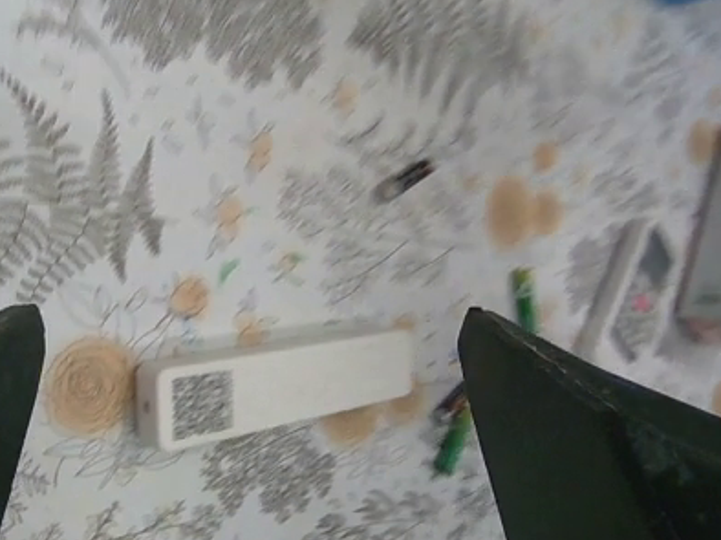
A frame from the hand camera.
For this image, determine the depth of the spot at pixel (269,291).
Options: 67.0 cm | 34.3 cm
34.3 cm
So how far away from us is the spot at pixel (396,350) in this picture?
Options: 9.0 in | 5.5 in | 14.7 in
14.7 in
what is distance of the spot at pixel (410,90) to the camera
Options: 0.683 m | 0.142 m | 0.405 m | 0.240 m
0.405 m
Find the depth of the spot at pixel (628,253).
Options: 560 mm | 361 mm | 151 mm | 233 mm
560 mm
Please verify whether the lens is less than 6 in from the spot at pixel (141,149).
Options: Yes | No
No
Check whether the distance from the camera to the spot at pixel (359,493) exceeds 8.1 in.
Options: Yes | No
Yes
